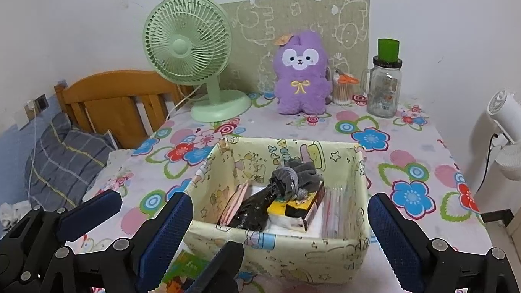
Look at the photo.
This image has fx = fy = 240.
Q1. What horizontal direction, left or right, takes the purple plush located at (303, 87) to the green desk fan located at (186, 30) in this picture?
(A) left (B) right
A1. A

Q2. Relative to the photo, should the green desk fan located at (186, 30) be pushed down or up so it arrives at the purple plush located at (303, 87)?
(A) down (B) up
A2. A

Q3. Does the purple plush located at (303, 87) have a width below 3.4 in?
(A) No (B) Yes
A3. A

